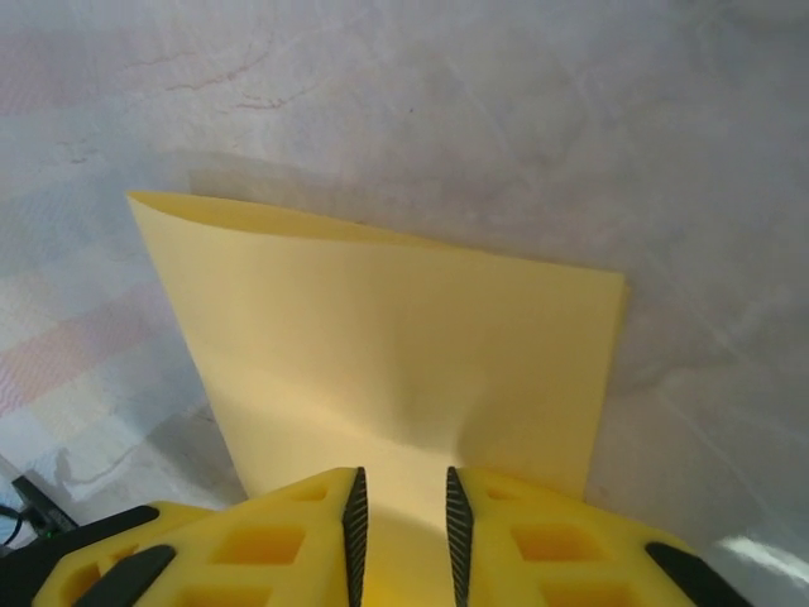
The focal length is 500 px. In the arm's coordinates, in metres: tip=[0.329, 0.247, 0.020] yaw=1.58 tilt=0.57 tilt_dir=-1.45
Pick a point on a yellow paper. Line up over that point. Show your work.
Yellow paper: at (402, 357)
Where the gripper would land: (428, 464)
Offset right in the image ≈ -0.005 m
Offset up in the image ≈ 0.025 m
Image right, in the arm's axes = (cos(yaw), sin(yaw)) = (cos(1.58), sin(1.58)) = (-0.009, 1.000)
Image up, in the arm's axes = (-sin(yaw), cos(yaw)) = (-1.000, -0.009)
Move = offset right · image right + offset up · image up = -0.005 · (-0.009, 1.000) + 0.025 · (-1.000, -0.009) = (-0.025, -0.005) m
Goal = tip + move = (0.329, 0.247) + (-0.025, -0.005) = (0.304, 0.242) m
Length of the move = √((-0.025)² + (-0.005)²) = 0.025 m
Lined up before moving (within 0.02 m)? 0.025 ≥ 0.02, so no
